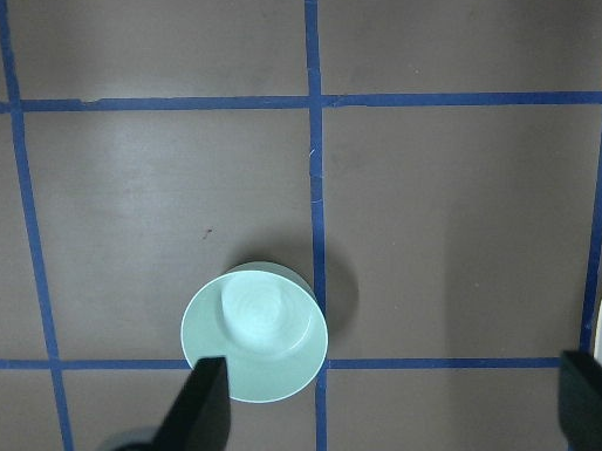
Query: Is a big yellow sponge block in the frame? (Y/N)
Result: N
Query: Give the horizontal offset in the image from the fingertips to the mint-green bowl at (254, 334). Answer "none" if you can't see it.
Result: Something like 102 mm left.
